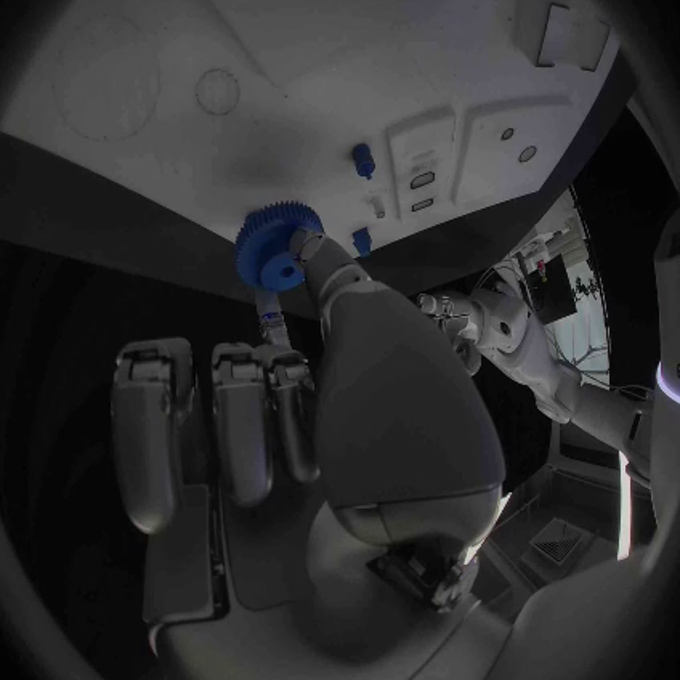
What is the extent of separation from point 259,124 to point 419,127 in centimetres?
10.6

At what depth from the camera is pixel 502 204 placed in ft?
0.780

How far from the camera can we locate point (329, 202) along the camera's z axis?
7.00 inches

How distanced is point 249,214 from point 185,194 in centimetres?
5.6

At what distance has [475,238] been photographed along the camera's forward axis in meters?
0.333

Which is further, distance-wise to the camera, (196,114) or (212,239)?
(212,239)

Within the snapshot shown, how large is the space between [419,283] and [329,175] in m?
0.422

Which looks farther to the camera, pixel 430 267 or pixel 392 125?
pixel 430 267

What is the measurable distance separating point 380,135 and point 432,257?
29.2 cm

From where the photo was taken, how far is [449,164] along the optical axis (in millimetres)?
150

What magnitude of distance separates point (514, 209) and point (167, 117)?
16.79 inches

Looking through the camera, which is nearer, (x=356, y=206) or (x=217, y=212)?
(x=217, y=212)

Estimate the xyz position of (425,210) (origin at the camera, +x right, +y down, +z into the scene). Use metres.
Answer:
(0.096, -0.112, 0.209)

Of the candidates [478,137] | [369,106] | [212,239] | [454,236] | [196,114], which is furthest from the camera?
[454,236]

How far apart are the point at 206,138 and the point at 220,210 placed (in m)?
0.060

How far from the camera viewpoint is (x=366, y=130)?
11.7cm

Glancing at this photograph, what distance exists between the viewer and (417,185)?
0.553 ft

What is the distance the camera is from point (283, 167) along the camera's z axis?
128mm

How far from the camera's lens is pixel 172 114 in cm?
6.5

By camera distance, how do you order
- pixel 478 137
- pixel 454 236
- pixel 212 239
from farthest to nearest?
1. pixel 454 236
2. pixel 212 239
3. pixel 478 137

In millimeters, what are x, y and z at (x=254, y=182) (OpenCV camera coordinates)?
(-62, -92, 131)

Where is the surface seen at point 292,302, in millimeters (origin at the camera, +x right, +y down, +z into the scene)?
(-90, -57, 400)

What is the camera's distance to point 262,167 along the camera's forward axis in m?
0.122
